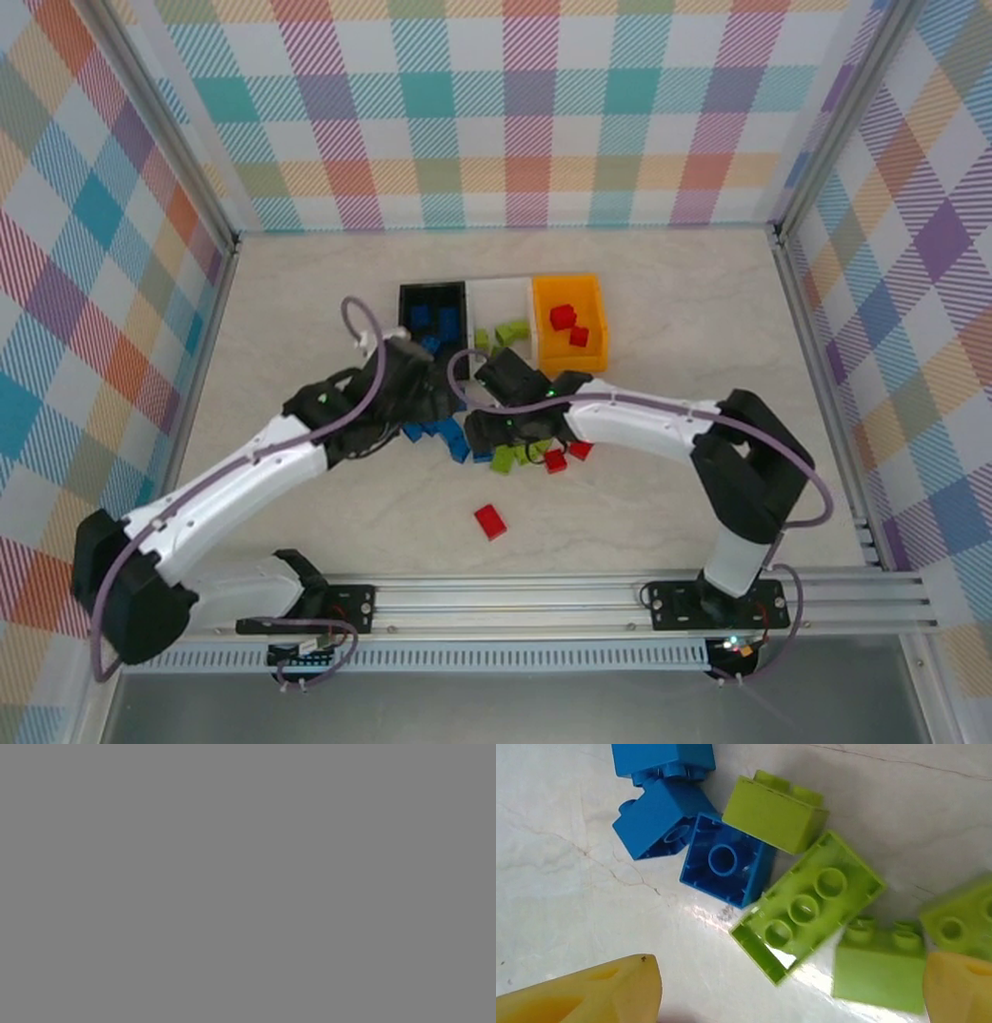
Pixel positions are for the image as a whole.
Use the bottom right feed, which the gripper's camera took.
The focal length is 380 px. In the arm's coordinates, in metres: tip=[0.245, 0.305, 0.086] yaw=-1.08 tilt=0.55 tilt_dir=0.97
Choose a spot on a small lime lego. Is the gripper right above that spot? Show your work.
Small lime lego: pixel (879, 966)
Going straight down, the gripper lands at: (833, 920)
Gap right in the picture ≈ 0.019 m
Gap up in the picture ≈ -0.010 m
Picture right, in the arm's axes = (cos(yaw), sin(yaw)) = (cos(-1.08), sin(-1.08)) = (0.471, -0.882)
Picture up, in the arm's axes = (-sin(yaw), cos(yaw)) = (0.882, 0.471)
Move = gap right × picture right + gap up × picture up = 0.019 × (0.471, -0.882) + (-0.010) × (0.882, 0.471) = (0.000, -0.021) m
Target = tip + move = (0.245, 0.305) + (0.000, -0.021) = (0.245, 0.284) m
Length of the move = √(0.000² + (-0.021)²) = 0.021 m
Lined up (within 0.02 m)? 0.021 ≥ 0.02, so no
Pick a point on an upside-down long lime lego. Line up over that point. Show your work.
Upside-down long lime lego: pixel (808, 907)
Going straight down, the gripper lands at: (833, 920)
Gap right in the picture ≈ -0.011 m
Gap up in the picture ≈ 0.005 m
Picture right, in the arm's axes = (cos(yaw), sin(yaw)) = (cos(-1.08), sin(-1.08)) = (0.471, -0.882)
Picture up, in the arm's axes = (-sin(yaw), cos(yaw)) = (0.882, 0.471)
Move = gap right × picture right + gap up × picture up = -0.011 × (0.471, -0.882) + 0.005 × (0.882, 0.471) = (-0.001, 0.012) m
Target = tip + move = (0.245, 0.305) + (-0.001, 0.012) = (0.244, 0.317) m
Length of the move = √((-0.001)² + 0.012²) = 0.012 m
Lined up already (within 0.02 m)? 0.012 < 0.02, so yes
